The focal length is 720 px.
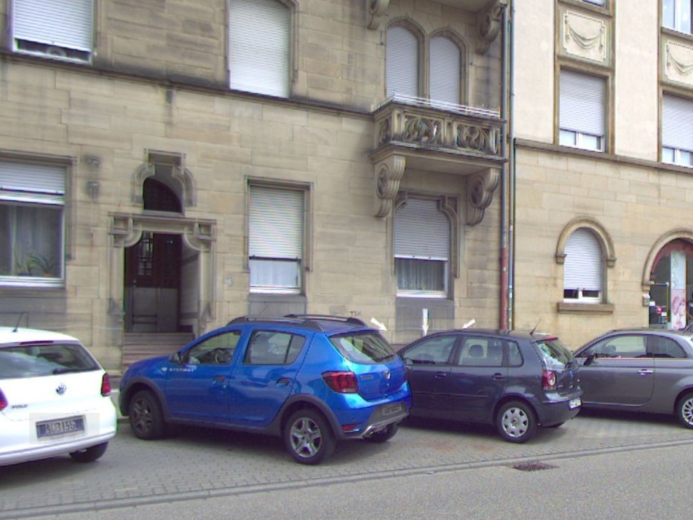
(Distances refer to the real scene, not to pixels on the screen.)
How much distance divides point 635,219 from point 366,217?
24.9 ft

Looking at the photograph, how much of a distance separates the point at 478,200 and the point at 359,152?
9.09 feet

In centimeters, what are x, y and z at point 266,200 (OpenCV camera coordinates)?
(-153, -111, 1482)

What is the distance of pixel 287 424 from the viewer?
332 inches

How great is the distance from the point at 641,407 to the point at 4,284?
35.9 feet

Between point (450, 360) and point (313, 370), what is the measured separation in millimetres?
2573

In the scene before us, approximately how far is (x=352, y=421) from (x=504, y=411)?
7.96 feet

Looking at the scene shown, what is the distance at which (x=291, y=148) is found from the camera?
48.8 feet

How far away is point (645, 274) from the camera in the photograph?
22.3 m

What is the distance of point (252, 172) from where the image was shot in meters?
14.5

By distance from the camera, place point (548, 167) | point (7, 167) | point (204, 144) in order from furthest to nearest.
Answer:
point (548, 167)
point (204, 144)
point (7, 167)

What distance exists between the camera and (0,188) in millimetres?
13293

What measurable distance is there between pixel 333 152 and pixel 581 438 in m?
8.05

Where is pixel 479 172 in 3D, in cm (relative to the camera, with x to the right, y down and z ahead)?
(290, -182, 1547)

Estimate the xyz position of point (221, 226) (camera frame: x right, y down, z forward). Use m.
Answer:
(-2.28, -0.59, 14.22)

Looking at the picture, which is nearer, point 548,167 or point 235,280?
point 235,280

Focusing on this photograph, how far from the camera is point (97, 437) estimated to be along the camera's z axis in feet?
26.6

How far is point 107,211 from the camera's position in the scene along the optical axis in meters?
13.6

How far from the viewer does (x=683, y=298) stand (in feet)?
63.9

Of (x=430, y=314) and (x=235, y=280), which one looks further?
(x=430, y=314)

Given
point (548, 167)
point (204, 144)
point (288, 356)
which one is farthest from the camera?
point (548, 167)

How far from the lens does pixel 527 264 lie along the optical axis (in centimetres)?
1675

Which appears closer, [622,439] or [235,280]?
[622,439]
